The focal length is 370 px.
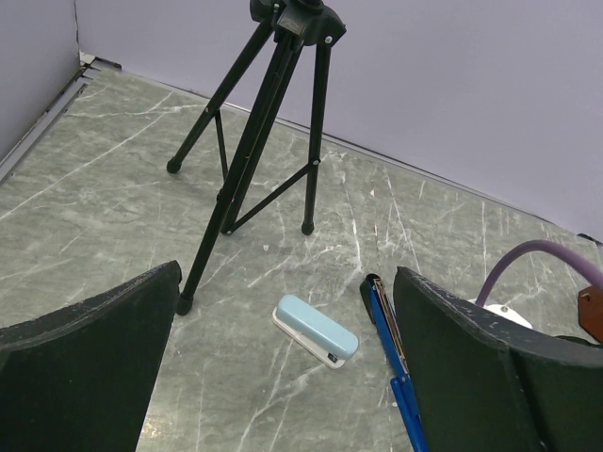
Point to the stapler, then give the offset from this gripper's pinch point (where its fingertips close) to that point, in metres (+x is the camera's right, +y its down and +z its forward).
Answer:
(382, 315), offset (0.114, 0.099, 0.340)

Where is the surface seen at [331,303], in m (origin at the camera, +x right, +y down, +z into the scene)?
(0.042, 0.102, 0.501)

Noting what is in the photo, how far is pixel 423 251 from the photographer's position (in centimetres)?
62.6

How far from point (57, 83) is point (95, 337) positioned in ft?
2.098

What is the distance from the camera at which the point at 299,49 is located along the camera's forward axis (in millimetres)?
278

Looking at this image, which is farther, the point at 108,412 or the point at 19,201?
the point at 19,201

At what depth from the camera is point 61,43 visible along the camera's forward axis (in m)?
0.563

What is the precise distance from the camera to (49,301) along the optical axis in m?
0.379

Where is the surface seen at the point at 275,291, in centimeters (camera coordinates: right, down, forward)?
(-3.2, 8.2, 48.1)

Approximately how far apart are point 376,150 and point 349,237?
0.262m

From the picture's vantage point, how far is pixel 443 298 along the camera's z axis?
0.346 feet

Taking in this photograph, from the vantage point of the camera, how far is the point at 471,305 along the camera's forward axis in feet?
0.332

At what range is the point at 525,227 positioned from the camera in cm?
78.8

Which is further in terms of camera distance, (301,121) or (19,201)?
(301,121)

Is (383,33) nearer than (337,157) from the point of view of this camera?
Yes

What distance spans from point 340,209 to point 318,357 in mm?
258

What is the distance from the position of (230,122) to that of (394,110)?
303mm

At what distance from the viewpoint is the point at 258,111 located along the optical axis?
0.983 ft
